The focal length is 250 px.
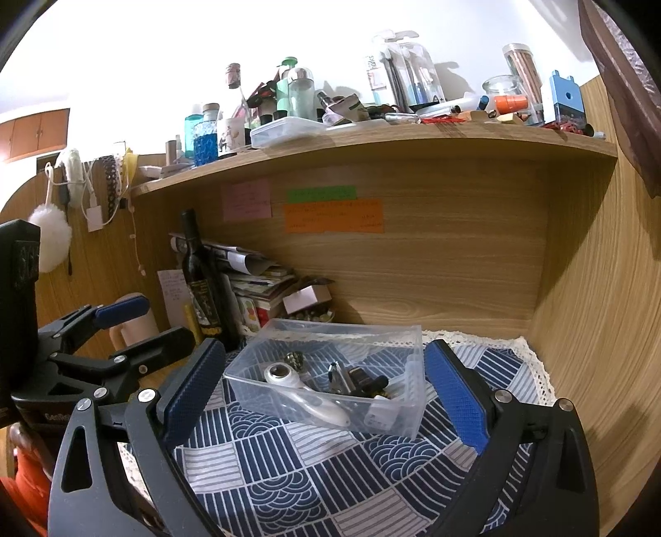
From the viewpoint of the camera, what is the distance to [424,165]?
1.242ft

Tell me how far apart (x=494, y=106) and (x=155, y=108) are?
36.48 inches

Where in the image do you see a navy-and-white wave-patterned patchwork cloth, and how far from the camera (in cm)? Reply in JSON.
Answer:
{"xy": [314, 475], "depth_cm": 22.3}

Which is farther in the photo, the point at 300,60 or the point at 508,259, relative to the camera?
the point at 300,60

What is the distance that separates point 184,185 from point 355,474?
501 mm

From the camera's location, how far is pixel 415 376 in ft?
1.201

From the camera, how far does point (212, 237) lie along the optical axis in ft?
2.049

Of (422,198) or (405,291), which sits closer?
(422,198)

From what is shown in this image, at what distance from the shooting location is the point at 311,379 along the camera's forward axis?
15.18 inches

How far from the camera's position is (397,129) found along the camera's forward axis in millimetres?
199

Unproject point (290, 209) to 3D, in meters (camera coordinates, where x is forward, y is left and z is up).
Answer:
(0.510, 0.069, 0.133)

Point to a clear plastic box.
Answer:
(397, 343)

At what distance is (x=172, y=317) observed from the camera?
515mm

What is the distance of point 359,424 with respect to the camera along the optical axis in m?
0.271

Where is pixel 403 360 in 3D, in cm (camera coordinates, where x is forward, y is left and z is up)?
(40.4, -13.6, -14.9)

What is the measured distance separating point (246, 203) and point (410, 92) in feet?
1.349

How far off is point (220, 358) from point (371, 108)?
0.249 m

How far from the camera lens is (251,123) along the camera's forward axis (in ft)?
1.235

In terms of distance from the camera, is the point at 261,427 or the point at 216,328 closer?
the point at 261,427
